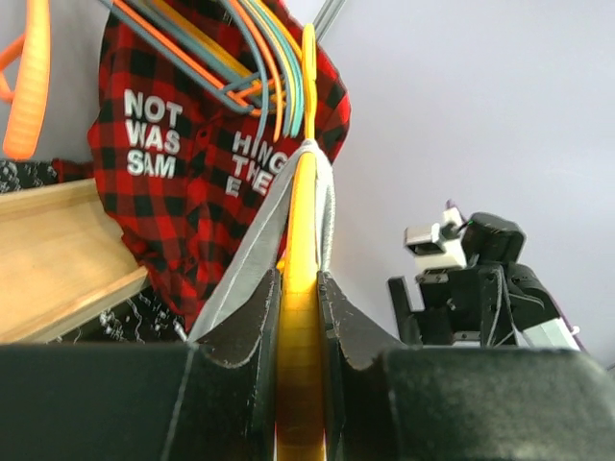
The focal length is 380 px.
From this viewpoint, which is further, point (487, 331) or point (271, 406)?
point (487, 331)

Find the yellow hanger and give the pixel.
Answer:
[301, 317]

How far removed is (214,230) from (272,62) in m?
0.374

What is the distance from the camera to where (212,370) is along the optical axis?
0.138ft

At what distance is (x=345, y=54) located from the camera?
37.76 inches

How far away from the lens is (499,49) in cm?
76.6

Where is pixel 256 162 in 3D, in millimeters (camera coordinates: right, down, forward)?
(-92, -124, 654)

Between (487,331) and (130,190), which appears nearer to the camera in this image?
(487,331)

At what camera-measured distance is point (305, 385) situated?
0.352 feet

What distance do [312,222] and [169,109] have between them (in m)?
0.566

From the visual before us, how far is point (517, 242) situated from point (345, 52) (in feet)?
2.343

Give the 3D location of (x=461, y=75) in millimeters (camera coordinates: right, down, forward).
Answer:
(334, -347, 812)

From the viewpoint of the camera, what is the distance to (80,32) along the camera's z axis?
0.647 metres

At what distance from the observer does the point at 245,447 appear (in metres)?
0.069

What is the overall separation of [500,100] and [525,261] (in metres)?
0.345

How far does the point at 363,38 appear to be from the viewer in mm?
927

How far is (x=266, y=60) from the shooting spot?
17.72 inches
